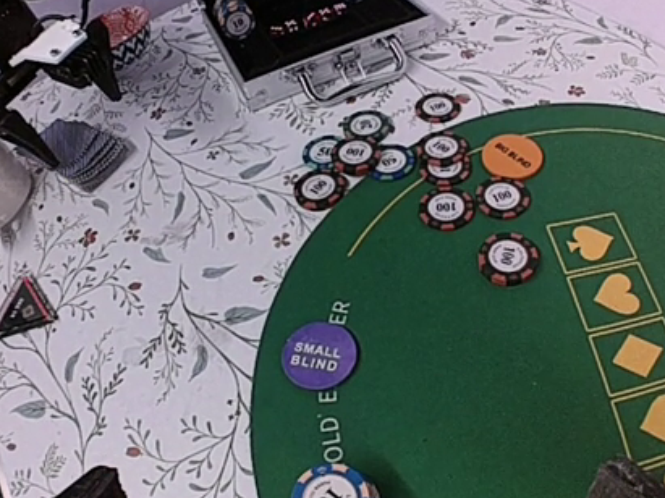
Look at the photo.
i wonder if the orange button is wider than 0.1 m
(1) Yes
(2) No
2
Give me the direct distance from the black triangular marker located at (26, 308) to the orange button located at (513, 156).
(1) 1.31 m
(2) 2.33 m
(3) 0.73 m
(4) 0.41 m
4
